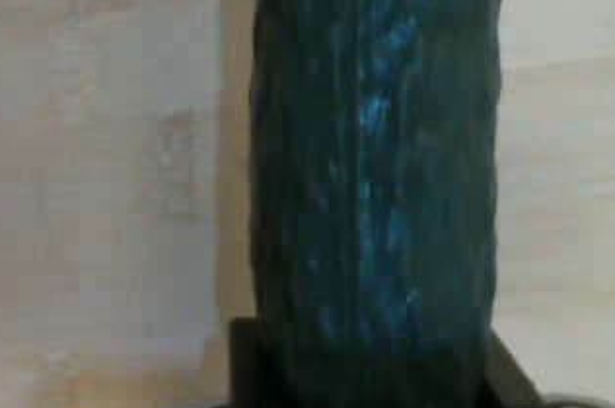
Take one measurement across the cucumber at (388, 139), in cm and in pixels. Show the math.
Actual size ≈ 3.1 cm
Endpoints: (252, 135), (493, 143)
Apparent size = sqrt((493 - 252)^2 + (143 - 135)^2) = 241 px
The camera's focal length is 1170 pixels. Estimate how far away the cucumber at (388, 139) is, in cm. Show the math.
Distance = focal length * actual size / apparent size = 1170 * 3.1 / 241 = 15.0 cm
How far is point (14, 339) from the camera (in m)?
0.247
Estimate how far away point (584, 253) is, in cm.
23.0
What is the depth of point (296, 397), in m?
0.153
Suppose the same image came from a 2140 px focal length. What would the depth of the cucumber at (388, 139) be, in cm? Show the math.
Distance = focal length * actual size / apparent size = 2140 * 3.1 / 241 = 27.5 cm
